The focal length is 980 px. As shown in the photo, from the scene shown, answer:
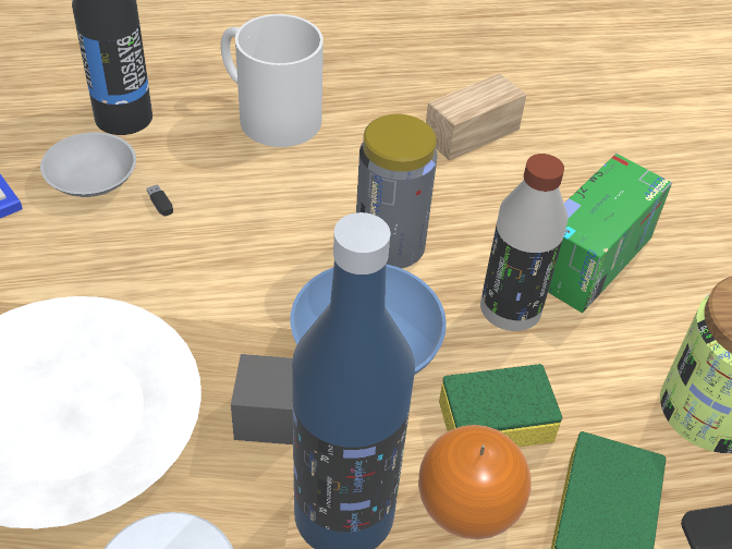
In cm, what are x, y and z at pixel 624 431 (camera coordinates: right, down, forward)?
(21.3, 13.0, 80.4)

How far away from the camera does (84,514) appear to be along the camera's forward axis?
71.3cm

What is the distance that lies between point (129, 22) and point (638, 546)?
0.65 metres

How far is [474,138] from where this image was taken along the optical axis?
102.0 cm

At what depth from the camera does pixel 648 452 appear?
0.75m

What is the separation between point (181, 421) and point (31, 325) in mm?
166

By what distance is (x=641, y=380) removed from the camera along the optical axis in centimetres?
84.0

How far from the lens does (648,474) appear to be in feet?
2.42

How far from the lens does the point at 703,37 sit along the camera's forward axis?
1199 mm

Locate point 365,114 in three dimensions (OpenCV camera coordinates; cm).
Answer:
(-0.1, -17.3, 106.5)

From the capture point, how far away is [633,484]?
2.396 feet

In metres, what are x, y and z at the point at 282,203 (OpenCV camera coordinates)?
(-0.082, -0.070, 0.966)

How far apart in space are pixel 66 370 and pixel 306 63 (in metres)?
0.37

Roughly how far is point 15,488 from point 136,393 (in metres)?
0.12

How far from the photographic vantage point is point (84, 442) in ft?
2.52

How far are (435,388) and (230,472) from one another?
0.18m

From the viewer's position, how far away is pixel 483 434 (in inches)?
27.92
